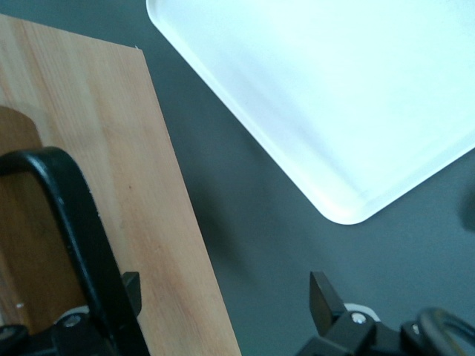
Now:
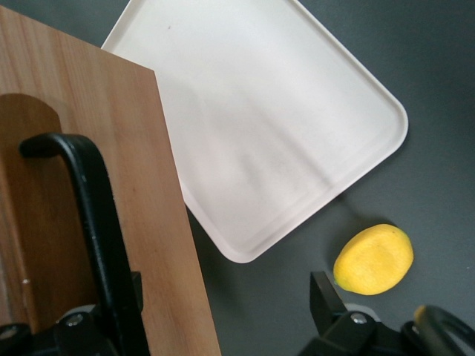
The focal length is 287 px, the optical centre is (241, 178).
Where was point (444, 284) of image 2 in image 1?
out of view
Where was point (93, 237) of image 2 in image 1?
on the gripper
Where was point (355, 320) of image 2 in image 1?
on the gripper
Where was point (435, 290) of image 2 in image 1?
out of view
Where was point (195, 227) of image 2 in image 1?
[285, 186]
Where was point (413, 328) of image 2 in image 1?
on the gripper
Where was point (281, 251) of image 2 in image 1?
[398, 208]
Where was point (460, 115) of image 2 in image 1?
out of view
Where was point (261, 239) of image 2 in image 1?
[372, 196]
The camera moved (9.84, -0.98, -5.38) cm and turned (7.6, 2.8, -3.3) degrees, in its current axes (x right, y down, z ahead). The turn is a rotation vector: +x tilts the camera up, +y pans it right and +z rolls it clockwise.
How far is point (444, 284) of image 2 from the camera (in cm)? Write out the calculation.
Match in image 1: out of view, so can't triangulate
Depth ≈ 28.8 cm
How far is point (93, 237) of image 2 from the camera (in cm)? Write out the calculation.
Match in image 1: it moves with the camera, so can't triangulate
Depth ≈ 10.7 cm
